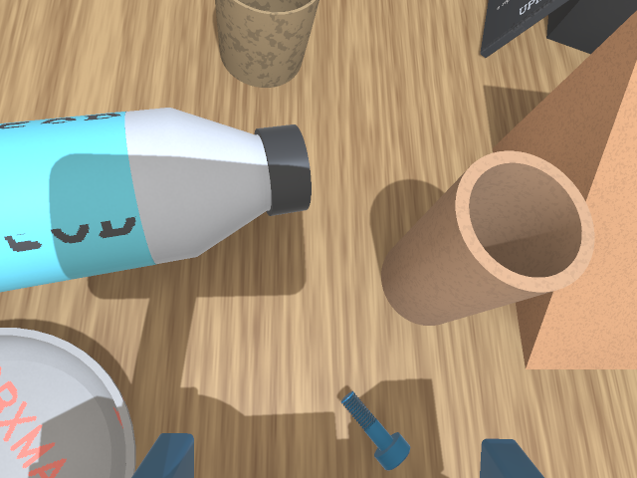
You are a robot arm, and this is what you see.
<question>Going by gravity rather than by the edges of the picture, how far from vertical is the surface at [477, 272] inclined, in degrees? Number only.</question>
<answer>1</answer>
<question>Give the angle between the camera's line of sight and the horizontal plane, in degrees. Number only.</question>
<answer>68</answer>
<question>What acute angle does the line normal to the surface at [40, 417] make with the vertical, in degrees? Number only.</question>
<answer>0</answer>
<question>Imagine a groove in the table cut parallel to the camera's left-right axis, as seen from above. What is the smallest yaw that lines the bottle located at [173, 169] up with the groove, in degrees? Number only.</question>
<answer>14</answer>
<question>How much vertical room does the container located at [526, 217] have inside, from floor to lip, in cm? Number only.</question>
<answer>6.4</answer>
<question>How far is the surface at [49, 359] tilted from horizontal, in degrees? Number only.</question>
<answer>37</answer>
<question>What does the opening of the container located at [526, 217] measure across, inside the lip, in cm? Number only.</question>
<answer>3.2</answer>
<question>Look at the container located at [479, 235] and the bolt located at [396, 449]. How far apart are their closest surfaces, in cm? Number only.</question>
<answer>3.5</answer>
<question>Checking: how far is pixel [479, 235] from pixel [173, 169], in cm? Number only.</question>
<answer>10.6</answer>
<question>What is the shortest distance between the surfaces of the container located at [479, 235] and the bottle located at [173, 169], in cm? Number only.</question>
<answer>3.5</answer>
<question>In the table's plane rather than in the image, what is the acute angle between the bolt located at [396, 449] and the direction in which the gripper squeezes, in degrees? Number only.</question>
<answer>48</answer>
